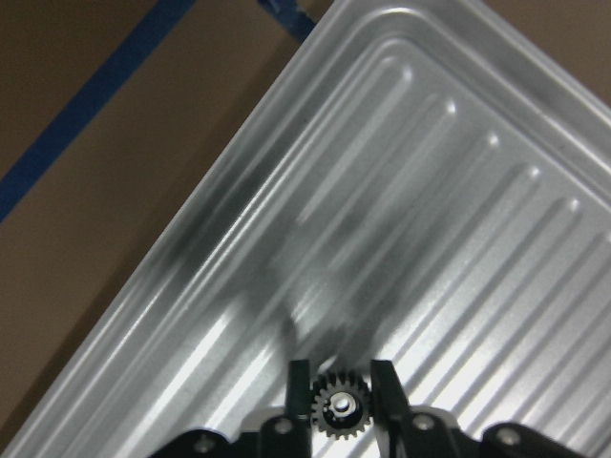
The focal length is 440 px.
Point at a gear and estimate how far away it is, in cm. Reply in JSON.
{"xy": [342, 400], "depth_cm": 15.2}
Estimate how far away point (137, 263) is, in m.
0.163
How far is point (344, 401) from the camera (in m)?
0.152
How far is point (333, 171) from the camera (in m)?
0.160
